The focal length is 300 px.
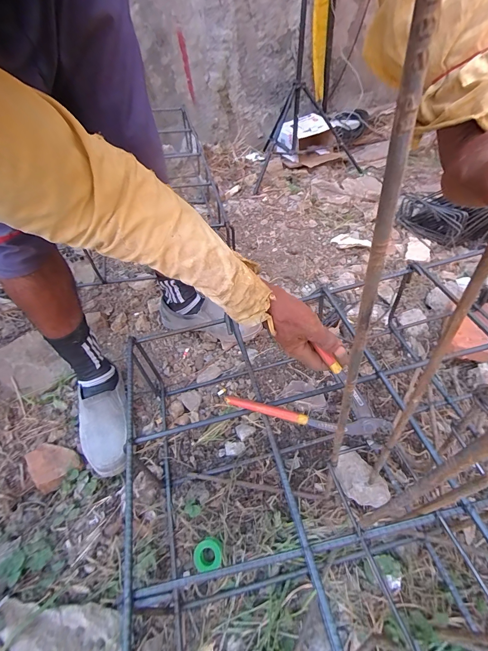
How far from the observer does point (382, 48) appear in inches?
9.04

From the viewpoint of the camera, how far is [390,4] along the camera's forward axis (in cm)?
20.3

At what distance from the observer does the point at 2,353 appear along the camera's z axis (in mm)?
729

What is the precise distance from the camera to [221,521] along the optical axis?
52.3cm

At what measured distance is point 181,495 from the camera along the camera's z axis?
1.779 ft

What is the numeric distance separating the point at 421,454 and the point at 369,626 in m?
0.288

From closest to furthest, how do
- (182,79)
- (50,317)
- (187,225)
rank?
1. (187,225)
2. (50,317)
3. (182,79)

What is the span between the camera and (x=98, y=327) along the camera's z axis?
80.5 cm

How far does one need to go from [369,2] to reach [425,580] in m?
2.245

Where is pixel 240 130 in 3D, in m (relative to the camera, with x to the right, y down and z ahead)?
(-0.019, -1.101, 1.697)

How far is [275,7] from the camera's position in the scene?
141.2 cm

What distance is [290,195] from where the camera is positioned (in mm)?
1303

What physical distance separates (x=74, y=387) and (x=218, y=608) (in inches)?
21.00

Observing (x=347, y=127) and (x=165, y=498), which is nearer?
(x=165, y=498)

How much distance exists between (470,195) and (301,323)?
0.220 meters

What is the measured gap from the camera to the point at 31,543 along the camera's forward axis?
49.6cm

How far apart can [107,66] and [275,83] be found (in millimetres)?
1587

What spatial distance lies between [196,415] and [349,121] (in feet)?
5.805

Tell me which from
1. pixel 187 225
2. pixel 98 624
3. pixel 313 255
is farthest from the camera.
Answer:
pixel 313 255

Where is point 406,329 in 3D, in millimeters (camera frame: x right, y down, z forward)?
(424, 11, 784)

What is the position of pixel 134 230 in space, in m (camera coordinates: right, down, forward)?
(-0.115, -0.100, 0.315)

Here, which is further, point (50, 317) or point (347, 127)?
point (347, 127)

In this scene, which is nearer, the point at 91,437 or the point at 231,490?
the point at 231,490
